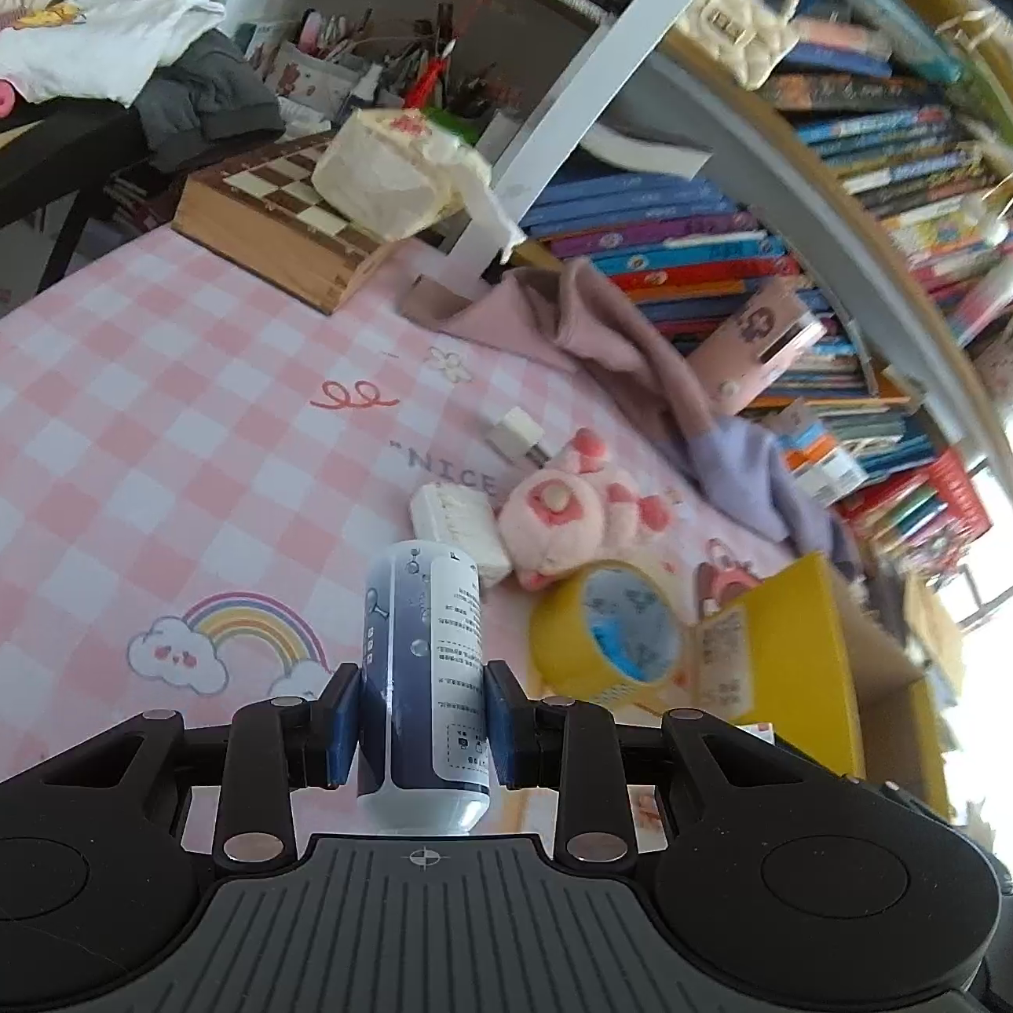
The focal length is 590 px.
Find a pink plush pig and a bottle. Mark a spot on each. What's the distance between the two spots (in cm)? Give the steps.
Pink plush pig: at (580, 511), depth ≈ 30.7 cm
Bottle: at (423, 717), depth ≈ 12.6 cm
Offset across the image ≈ 9.8 cm
Depth offset = 30.7 - 12.6 = 18.1 cm
Total distance = sqrt(offset across the image^2 + depth offset^2) = sqrt(9.8^2 + 18.1^2) = 20.6 cm
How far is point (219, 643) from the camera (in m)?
0.23
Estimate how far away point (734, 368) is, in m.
0.54
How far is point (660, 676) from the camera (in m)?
0.31
